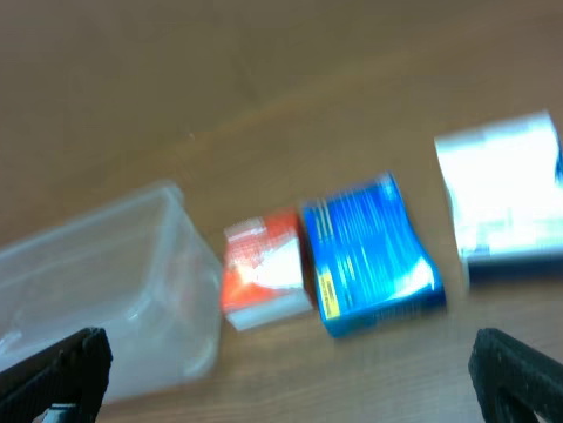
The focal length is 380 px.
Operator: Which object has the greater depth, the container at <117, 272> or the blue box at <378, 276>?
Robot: container
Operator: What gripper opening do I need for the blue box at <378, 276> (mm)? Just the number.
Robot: 75
